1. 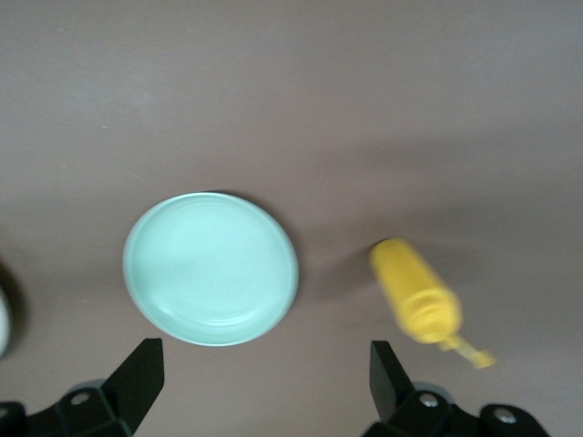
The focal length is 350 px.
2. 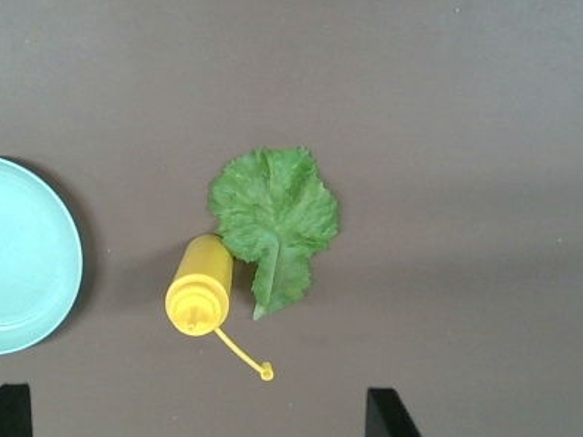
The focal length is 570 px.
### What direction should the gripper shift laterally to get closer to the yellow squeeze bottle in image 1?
right

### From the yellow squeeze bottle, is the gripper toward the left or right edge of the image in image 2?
right

